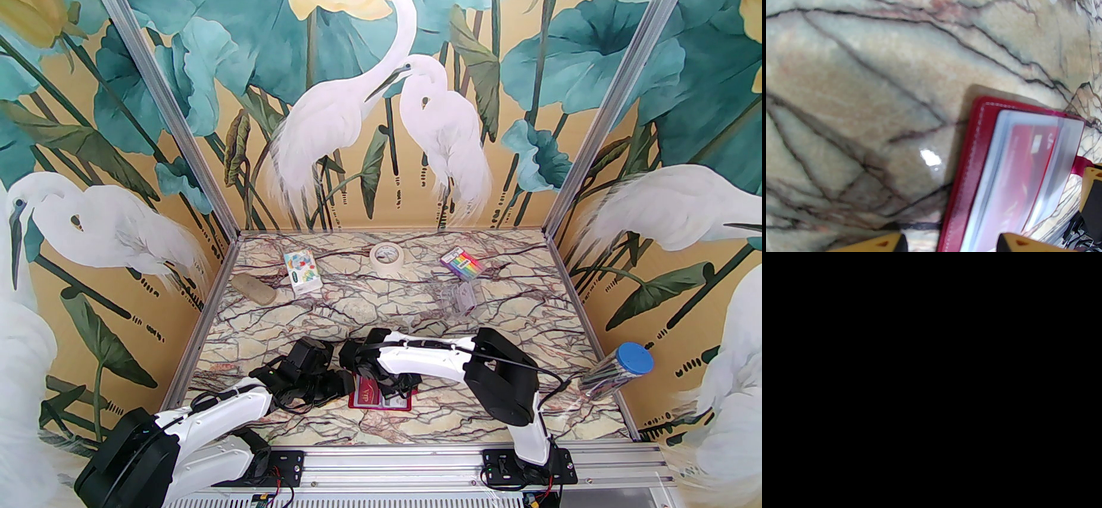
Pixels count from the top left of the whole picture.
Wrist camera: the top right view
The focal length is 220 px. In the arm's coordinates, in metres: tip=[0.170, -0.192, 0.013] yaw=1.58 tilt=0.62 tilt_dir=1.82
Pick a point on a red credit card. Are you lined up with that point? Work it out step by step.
Red credit card: pixel (1019, 184)
Where the gripper would land if lowered straight down: (929, 224)
Offset right in the image ≈ 0.059 m
Offset up in the image ≈ 0.005 m
Image right, in the arm's axes = (cos(yaw), sin(yaw)) = (cos(1.58), sin(1.58)) = (-0.009, 1.000)
Image up, in the arm's axes = (-sin(yaw), cos(yaw)) = (-1.000, -0.009)
Move = offset right · image right + offset up · image up = 0.059 · (-0.009, 1.000) + 0.005 · (-1.000, -0.009) = (-0.006, 0.059) m
New position = tip + move = (0.170, -0.192) + (-0.006, 0.059) = (0.164, -0.133) m
Distance to move = √((-0.006)² + 0.059²) = 0.059 m
Lined up (within 0.02 m)? 0.059 ≥ 0.02, so no
